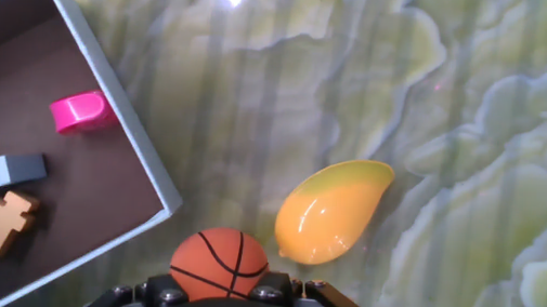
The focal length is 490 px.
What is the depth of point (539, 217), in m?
0.316
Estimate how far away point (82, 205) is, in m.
0.310
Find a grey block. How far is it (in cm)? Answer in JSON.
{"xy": [3, 172], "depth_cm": 27.9}
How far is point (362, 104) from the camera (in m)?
0.317
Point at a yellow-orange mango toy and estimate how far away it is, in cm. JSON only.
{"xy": [330, 212], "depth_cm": 28.1}
